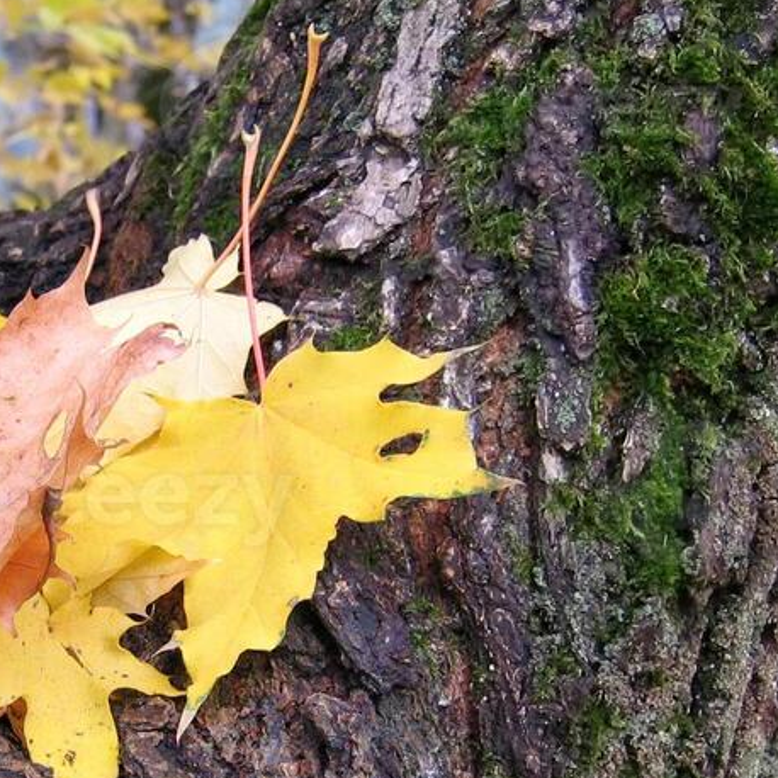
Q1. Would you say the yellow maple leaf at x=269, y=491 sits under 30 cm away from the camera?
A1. no

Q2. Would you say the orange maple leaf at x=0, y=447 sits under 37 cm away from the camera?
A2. no

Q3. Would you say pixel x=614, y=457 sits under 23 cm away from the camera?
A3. no

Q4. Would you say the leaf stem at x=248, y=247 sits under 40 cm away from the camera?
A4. no

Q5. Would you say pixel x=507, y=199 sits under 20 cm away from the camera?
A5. no

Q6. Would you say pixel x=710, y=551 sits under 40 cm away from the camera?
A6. no

